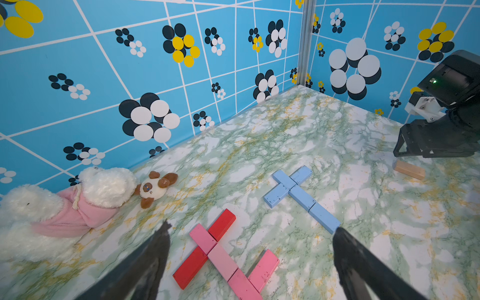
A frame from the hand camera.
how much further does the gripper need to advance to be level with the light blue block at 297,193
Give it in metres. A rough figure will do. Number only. 0.26
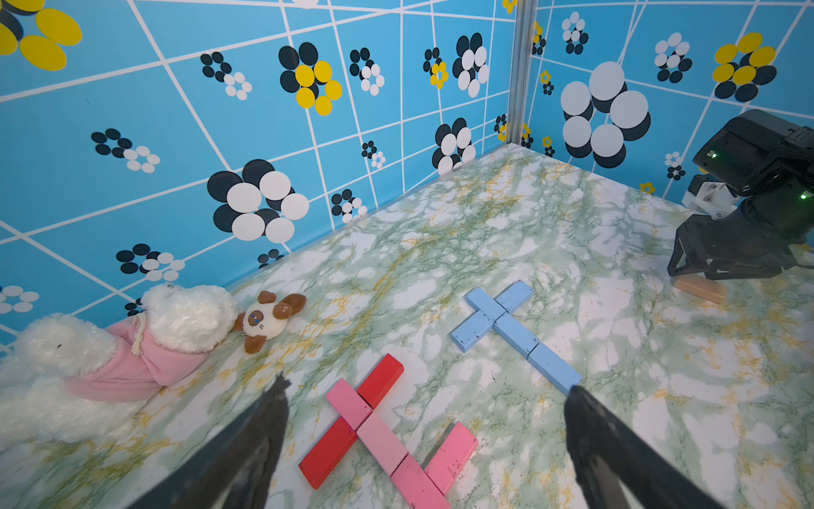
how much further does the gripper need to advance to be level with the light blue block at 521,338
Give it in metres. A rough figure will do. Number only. 0.24
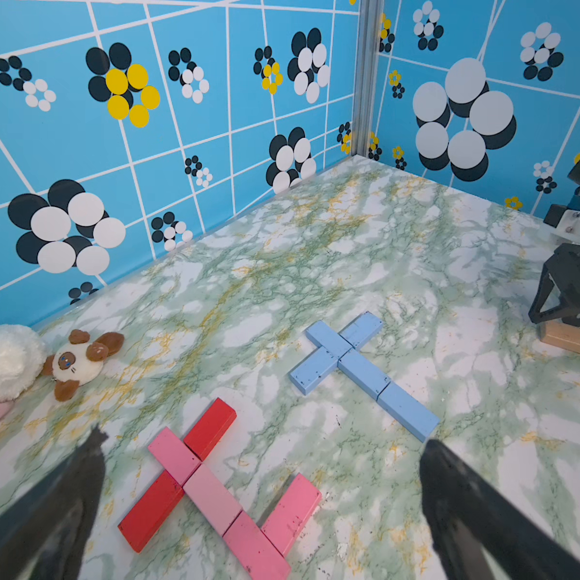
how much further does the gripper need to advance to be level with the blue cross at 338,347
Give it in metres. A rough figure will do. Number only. 0.29
